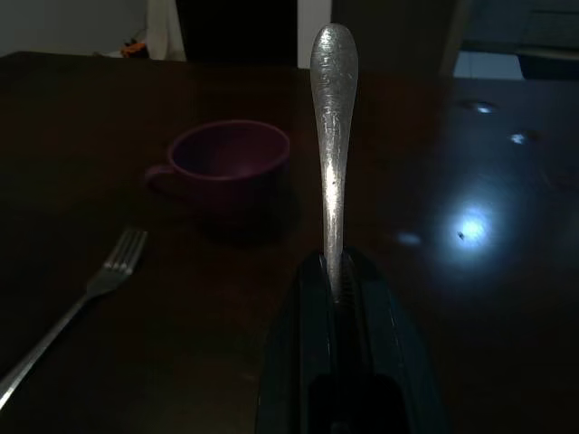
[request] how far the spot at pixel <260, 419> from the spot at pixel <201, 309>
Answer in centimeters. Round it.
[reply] Best guess: 21cm.
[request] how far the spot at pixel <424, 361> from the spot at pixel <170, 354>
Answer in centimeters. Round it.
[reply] Best guess: 21cm.
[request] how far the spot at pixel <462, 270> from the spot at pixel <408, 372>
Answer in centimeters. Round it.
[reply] Best guess: 25cm.
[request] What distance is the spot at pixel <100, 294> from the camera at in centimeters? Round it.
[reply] The camera is 28cm from the spot at pixel <100, 294>.
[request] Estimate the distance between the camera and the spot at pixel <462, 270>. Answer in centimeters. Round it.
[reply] Somewhere near 29cm.
